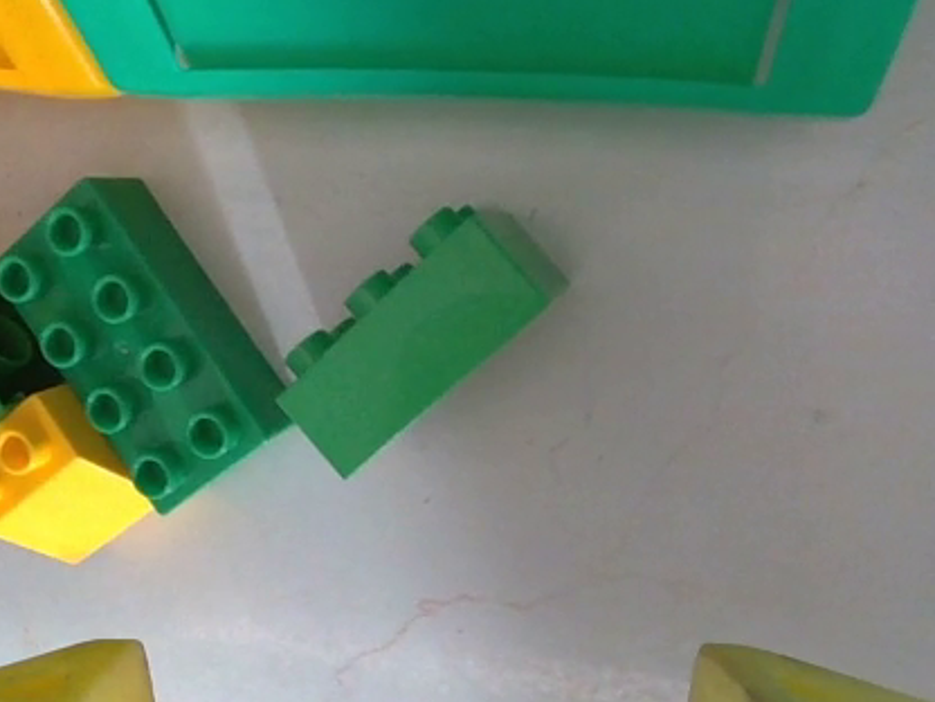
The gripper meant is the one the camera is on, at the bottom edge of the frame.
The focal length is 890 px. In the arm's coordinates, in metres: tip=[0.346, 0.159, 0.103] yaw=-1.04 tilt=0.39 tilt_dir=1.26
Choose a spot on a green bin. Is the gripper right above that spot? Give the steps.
Green bin: pixel (484, 19)
Spot straight below the gripper: (536, 463)
Error right in the image ≈ -0.004 m
Error up in the image ≈ 0.078 m
Image right, in the arm's axes = (cos(yaw), sin(yaw)) = (cos(-1.04), sin(-1.04)) = (0.506, -0.862)
Image up, in the arm's axes = (-sin(yaw), cos(yaw)) = (0.862, 0.506)
Move = error right × image right + error up × image up = -0.004 × (0.506, -0.862) + 0.078 × (0.862, 0.506) = (0.065, 0.043) m
New position = tip + move = (0.346, 0.159) + (0.065, 0.043) = (0.411, 0.202) m
Distance to move = √(0.065² + 0.043²) = 0.078 m
Lined up (within 0.02 m)? 0.078 ≥ 0.02, so no
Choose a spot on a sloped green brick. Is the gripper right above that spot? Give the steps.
Sloped green brick: pixel (428, 336)
Spot straight below the gripper: (536, 463)
Error right in the image ≈ -0.014 m
Error up in the image ≈ 0.029 m
Image right, in the arm's axes = (cos(yaw), sin(yaw)) = (cos(-1.04), sin(-1.04)) = (0.506, -0.862)
Image up, in the arm's axes = (-sin(yaw), cos(yaw)) = (0.862, 0.506)
Move = error right × image right + error up × image up = -0.014 × (0.506, -0.862) + 0.029 × (0.862, 0.506) = (0.018, 0.027) m
New position = tip + move = (0.346, 0.159) + (0.018, 0.027) = (0.364, 0.186) m
Distance to move = √(0.018² + 0.027²) = 0.032 m
Lined up (within 0.02 m)? 0.032 ≥ 0.02, so no
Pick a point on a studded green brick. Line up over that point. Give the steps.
Studded green brick: pixel (133, 336)
Spot straight below the gripper: (536, 463)
Error right in the image ≈ -0.078 m
Error up in the image ≈ 0.025 m
Image right, in the arm's axes = (cos(yaw), sin(yaw)) = (cos(-1.04), sin(-1.04)) = (0.506, -0.862)
Image up, in the arm's axes = (-sin(yaw), cos(yaw)) = (0.862, 0.506)
Move = error right × image right + error up × image up = -0.078 × (0.506, -0.862) + 0.025 × (0.862, 0.506) = (-0.018, 0.080) m
New position = tip + move = (0.346, 0.159) + (-0.018, 0.080) = (0.328, 0.239) m
Distance to move = √((-0.018)² + 0.080²) = 0.082 m
Lined up already (within 0.02 m)? 0.082 ≥ 0.02, so no
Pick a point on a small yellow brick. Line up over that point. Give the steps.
Small yellow brick: pixel (41, 471)
Spot straight below the gripper: (536, 463)
Error right in the image ≈ -0.095 m
Error up in the image ≈ -0.001 m
Image right, in the arm's axes = (cos(yaw), sin(yaw)) = (cos(-1.04), sin(-1.04)) = (0.506, -0.862)
Image up, in the arm's axes = (-sin(yaw), cos(yaw)) = (0.862, 0.506)
Move = error right × image right + error up × image up = -0.095 × (0.506, -0.862) + (-0.001) × (0.862, 0.506) = (-0.049, 0.081) m
New position = tip + move = (0.346, 0.159) + (-0.049, 0.081) = (0.297, 0.240) m
Distance to move = √((-0.049)² + 0.081²) = 0.095 m
Lined up already (within 0.02 m)? 0.095 ≥ 0.02, so no
